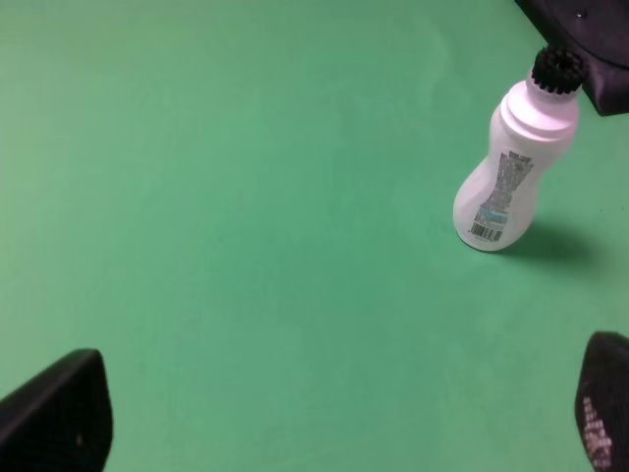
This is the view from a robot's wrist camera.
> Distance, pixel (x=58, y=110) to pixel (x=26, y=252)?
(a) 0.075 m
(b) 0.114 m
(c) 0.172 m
(b) 0.114 m
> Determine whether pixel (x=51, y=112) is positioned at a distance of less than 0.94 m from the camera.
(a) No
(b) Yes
(b) Yes
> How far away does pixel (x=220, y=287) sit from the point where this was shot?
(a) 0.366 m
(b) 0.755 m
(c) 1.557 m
(a) 0.366 m
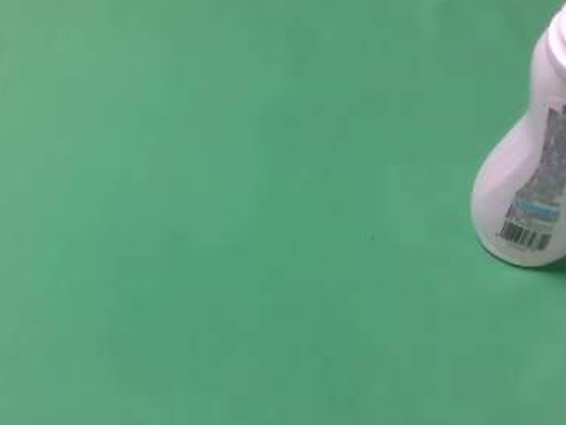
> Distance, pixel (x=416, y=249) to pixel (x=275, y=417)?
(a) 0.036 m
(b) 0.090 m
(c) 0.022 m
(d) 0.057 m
(b) 0.090 m
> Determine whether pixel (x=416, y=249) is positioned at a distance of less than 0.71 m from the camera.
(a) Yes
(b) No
(a) Yes
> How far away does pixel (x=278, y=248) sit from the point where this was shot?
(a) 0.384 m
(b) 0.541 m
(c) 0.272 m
(a) 0.384 m
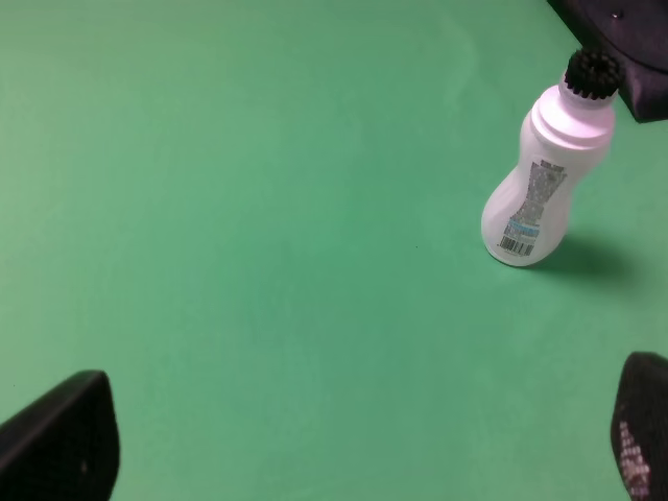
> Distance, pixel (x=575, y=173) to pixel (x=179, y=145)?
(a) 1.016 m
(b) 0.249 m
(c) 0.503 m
(b) 0.249 m
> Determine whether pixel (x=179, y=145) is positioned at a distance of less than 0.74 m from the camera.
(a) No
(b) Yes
(b) Yes
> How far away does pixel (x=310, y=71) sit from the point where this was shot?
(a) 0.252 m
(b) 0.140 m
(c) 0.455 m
(c) 0.455 m
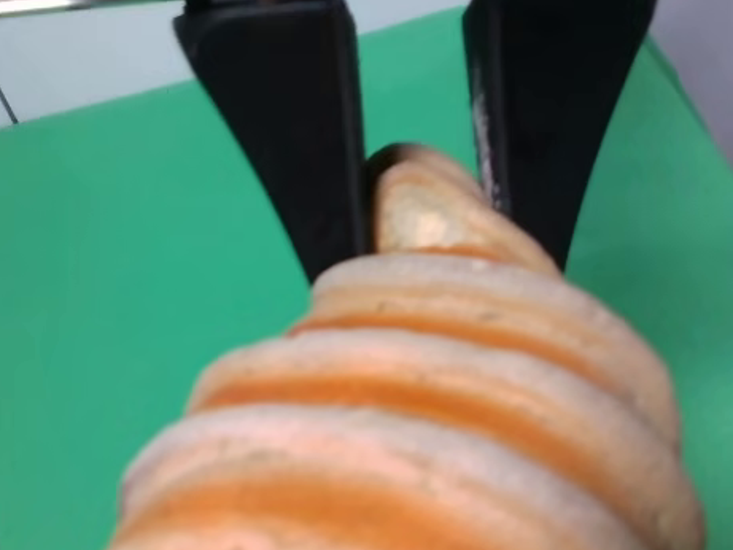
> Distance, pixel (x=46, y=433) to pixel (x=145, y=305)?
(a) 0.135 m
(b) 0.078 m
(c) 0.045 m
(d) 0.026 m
(b) 0.078 m
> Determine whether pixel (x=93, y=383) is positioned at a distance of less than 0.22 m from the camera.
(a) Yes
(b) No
(b) No
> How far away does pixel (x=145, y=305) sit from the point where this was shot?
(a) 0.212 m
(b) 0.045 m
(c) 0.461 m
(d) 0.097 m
(c) 0.461 m
